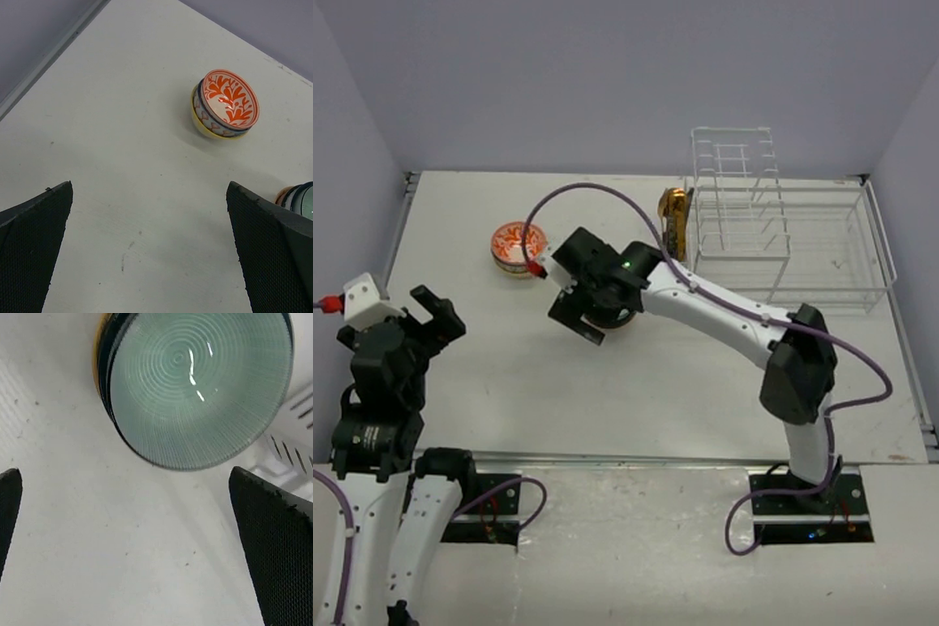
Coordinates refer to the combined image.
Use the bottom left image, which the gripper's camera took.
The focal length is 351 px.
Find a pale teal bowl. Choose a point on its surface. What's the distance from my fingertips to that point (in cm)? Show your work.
Where the fingertips would meet: pixel (125, 466), depth ≈ 14.9 cm
Pale teal bowl: pixel (197, 365), depth ≈ 24.4 cm
Forward = object depth − fingertip depth = 24.4 − 14.9 = 9.5 cm
Right of the fingertips ≈ 4.9 cm
Down from the fingertips ≈ -5.9 cm
Straight-line distance = √(forward² + right² + down²) = √(9.5² + 4.9² + (-5.9)²) = 12.2 cm
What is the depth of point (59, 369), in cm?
26.8
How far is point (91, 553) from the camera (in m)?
0.336
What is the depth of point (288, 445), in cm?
28.8
